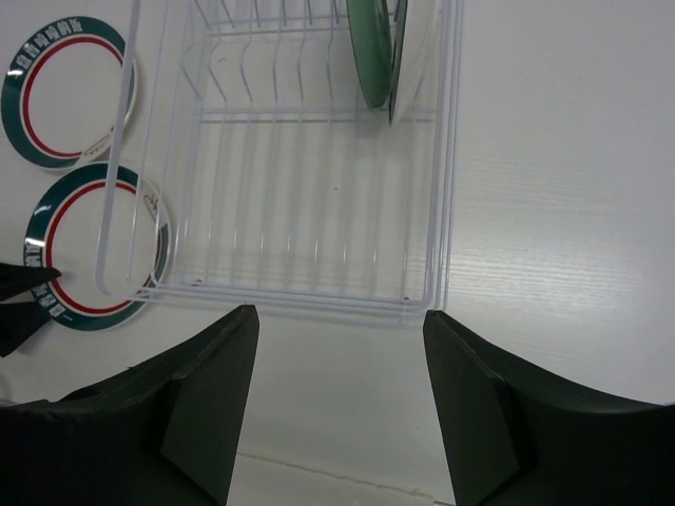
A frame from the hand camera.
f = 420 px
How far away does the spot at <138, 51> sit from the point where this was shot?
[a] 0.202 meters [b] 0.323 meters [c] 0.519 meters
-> c
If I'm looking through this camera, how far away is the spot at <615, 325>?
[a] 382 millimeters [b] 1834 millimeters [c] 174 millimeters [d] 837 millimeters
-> a
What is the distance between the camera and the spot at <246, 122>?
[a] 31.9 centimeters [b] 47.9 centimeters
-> b
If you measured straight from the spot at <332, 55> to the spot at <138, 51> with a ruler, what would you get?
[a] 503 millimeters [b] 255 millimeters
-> b
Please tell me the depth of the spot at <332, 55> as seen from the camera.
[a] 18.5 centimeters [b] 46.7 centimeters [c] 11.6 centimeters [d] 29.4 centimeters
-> b
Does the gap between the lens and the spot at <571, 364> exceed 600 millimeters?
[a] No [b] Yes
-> a
